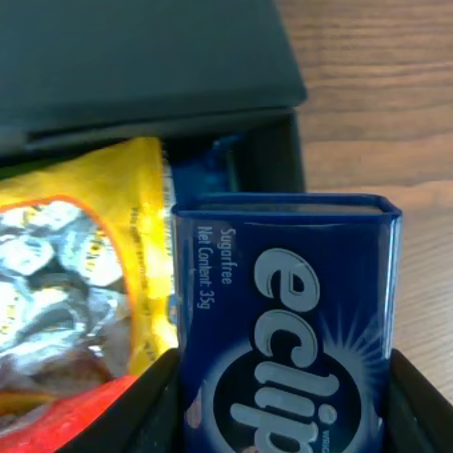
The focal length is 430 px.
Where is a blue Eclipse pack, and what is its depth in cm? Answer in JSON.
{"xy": [285, 257], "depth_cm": 7.3}
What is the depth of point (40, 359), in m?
0.137
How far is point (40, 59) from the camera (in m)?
0.118
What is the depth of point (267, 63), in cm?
13.7
